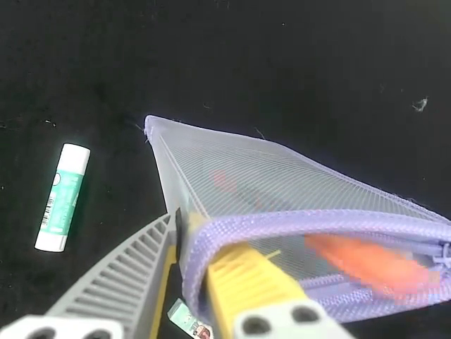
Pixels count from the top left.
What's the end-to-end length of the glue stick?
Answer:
8.3 centimetres.
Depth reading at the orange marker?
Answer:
13.0 centimetres.
